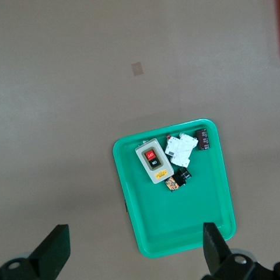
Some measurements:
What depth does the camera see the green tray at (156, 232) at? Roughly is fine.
Looks like 61 cm.
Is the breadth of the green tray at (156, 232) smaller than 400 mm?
yes
